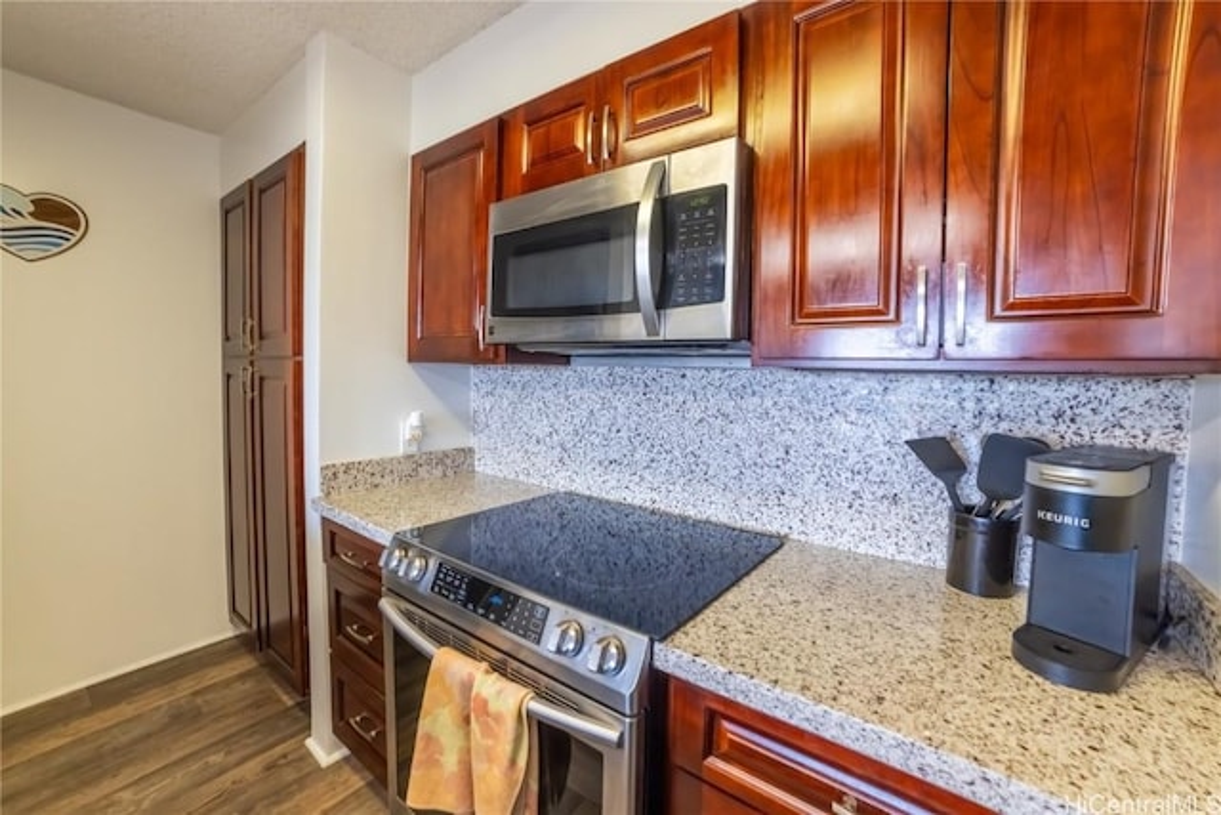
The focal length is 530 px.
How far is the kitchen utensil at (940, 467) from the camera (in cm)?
108.7
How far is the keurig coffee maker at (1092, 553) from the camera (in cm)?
77.6
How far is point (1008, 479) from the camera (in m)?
1.006
